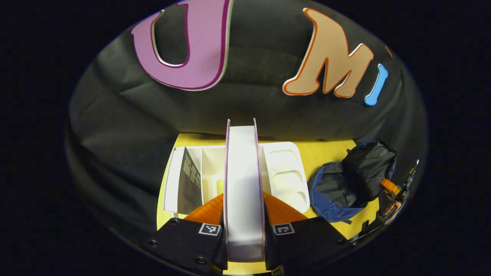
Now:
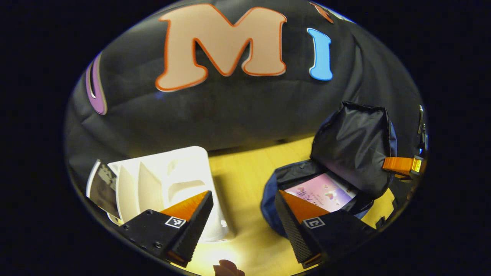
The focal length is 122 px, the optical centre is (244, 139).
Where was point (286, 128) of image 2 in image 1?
[332, 132]
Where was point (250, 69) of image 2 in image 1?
[337, 92]
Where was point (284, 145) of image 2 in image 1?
[322, 143]
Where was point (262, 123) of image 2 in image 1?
[321, 126]
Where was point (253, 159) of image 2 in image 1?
[301, 150]
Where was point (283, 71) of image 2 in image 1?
[351, 95]
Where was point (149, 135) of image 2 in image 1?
[227, 118]
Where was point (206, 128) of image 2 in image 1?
[285, 123]
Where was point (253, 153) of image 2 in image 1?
[302, 145]
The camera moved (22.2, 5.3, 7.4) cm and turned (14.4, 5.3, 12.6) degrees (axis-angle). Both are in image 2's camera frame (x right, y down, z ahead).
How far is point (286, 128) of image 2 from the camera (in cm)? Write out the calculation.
Same point in image 1: (332, 132)
Lens distortion: too large to triangulate
Estimated depth ≈ 48.0 cm
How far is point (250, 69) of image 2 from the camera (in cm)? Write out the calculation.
Same point in image 1: (337, 92)
Lens distortion: too large to triangulate
Estimated depth ≈ 27.6 cm
